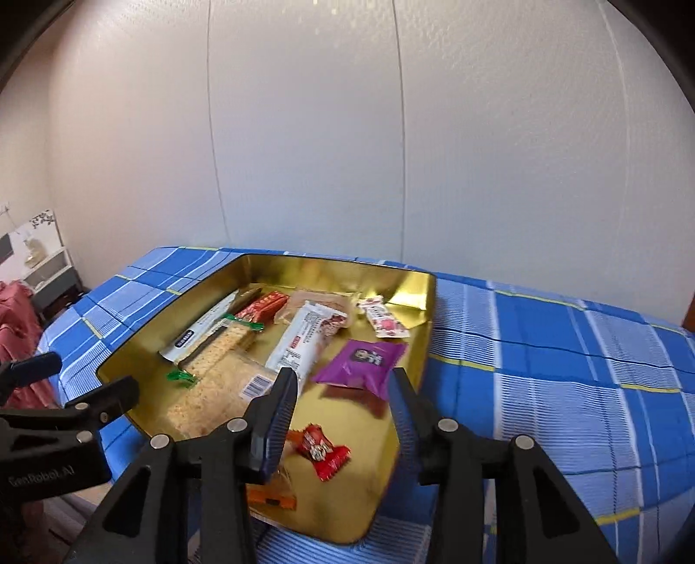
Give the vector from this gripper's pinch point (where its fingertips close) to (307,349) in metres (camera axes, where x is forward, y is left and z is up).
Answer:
(0.106, 0.031, -0.005)

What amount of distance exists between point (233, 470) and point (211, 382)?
176 mm

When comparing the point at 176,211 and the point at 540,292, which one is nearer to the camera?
the point at 540,292

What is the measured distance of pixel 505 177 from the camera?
0.310m

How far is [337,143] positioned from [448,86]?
203 mm

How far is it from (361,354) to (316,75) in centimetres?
43.5

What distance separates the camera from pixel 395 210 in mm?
410

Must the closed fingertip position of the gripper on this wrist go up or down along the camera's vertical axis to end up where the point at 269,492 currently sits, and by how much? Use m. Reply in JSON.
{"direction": "down", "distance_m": 0.090}

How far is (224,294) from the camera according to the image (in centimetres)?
35.4

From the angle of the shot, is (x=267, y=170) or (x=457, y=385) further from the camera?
(x=267, y=170)

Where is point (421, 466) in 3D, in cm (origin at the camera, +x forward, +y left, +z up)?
(6.3, -2.3, -4.7)

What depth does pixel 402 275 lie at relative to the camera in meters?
0.305

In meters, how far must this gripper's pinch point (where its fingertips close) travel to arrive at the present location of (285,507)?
0.106

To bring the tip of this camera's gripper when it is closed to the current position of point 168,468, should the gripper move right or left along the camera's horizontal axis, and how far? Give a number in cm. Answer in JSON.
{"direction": "left", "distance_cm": 4.9}

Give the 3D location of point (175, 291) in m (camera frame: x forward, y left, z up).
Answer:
(0.409, 0.294, 0.019)

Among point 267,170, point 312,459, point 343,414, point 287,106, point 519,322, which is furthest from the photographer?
point 267,170

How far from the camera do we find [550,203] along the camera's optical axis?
295 mm

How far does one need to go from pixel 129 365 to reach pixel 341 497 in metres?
0.248

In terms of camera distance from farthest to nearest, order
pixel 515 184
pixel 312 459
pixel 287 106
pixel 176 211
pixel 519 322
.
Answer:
pixel 176 211 > pixel 287 106 > pixel 515 184 > pixel 519 322 > pixel 312 459

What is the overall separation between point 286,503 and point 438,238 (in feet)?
1.335

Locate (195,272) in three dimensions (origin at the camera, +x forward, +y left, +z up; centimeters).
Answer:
(46.6, 28.5, 5.8)

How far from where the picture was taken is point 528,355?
0.766 feet

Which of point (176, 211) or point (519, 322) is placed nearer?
point (519, 322)

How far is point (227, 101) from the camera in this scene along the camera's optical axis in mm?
387

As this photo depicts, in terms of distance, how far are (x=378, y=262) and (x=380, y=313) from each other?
0.518 ft

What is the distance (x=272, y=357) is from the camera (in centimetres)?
24.2

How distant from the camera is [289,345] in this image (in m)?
0.244
